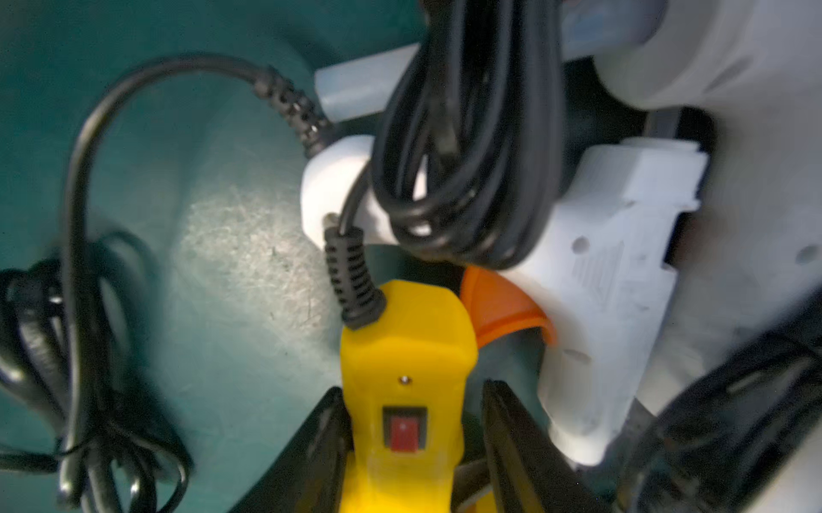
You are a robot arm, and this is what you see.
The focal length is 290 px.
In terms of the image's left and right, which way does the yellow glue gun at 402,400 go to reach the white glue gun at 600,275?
Right
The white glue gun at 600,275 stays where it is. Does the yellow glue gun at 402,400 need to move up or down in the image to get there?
Up
